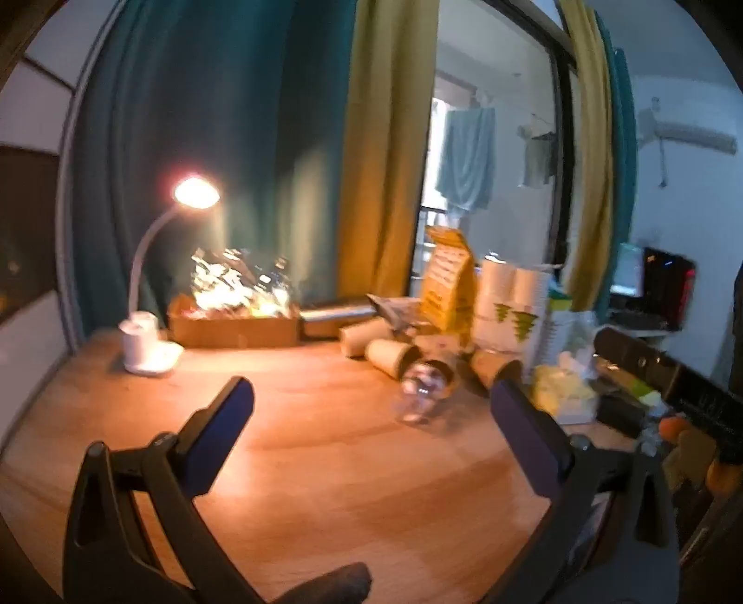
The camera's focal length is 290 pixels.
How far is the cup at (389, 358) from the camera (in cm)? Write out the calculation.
Actual span ≈ 5.3 cm
Opposite edges: (381, 370), (400, 342)
Span in pixels = √((400 - 381)² + (370 - 342)²) = 34 px
Depth = focal length × actual span / span in pixels = 290 × 5.3 / 34 = 45.2 cm
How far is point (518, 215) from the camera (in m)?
1.857
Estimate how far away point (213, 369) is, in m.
0.367
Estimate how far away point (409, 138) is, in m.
0.519
